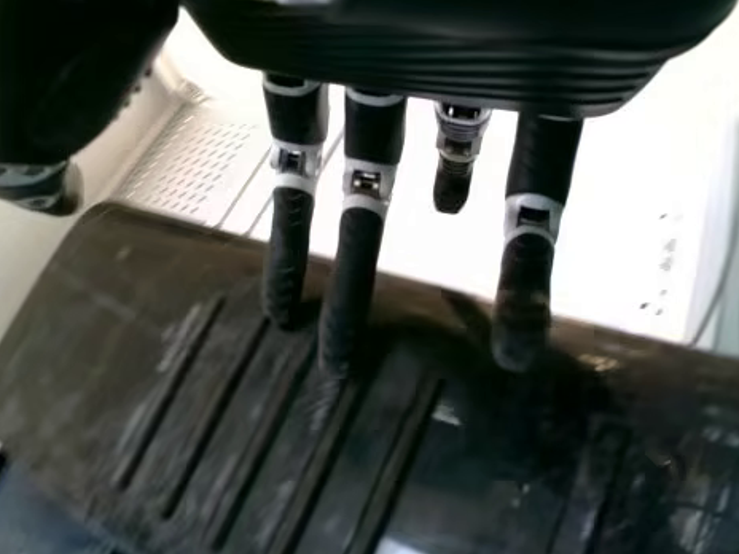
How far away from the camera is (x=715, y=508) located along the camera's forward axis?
111 millimetres

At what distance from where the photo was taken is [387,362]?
0.499ft

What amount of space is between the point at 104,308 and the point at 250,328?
0.058 meters

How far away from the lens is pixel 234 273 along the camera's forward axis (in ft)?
0.589

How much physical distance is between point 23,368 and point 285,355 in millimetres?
102

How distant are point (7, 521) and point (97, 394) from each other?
0.263 ft

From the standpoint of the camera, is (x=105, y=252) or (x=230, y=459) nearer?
(x=230, y=459)

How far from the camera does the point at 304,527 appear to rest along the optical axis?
0.449ft

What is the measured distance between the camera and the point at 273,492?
143mm

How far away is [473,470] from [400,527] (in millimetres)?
22

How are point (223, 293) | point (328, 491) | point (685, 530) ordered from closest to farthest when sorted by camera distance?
point (685, 530)
point (328, 491)
point (223, 293)

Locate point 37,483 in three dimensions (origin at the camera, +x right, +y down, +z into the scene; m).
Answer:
(-0.105, 0.067, 0.161)

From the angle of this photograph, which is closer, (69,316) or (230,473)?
(230,473)

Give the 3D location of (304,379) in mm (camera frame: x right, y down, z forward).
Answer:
(-17, 28, 156)

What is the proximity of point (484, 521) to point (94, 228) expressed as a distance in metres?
0.169

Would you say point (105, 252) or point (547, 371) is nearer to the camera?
point (547, 371)

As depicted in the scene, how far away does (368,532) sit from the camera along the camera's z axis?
0.432 ft

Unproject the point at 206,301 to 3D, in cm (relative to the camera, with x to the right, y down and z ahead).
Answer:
(-5.0, 0.8, 17.7)

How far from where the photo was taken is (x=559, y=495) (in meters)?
0.124

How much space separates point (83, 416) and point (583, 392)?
14.6 cm

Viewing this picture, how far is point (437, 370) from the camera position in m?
0.147

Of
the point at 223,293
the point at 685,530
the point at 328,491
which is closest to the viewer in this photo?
the point at 685,530

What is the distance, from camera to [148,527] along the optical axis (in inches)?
5.77
